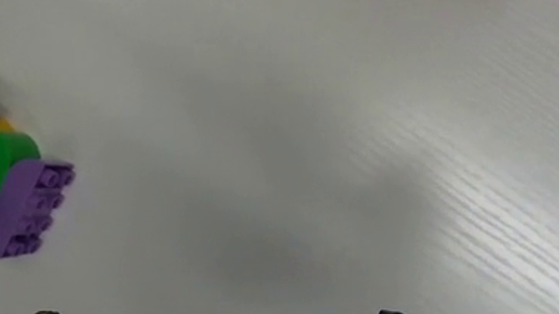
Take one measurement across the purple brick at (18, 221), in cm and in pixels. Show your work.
Physical size ≈ 6.1 cm
Edges: (1, 257), (47, 162)
Size in the image = √((47 - 1)² + (257 - 162)²) = 106 px
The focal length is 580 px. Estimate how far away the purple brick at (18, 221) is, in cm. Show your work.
Depth = focal length · physical size / size in the image = 580 · 6.1 / 106 = 33.4 cm
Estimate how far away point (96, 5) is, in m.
0.33
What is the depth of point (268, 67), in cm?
31.0
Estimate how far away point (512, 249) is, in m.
0.29
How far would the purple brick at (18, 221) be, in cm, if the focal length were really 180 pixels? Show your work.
Depth = focal length · physical size / size in the image = 180 · 6.1 / 106 = 10.4 cm
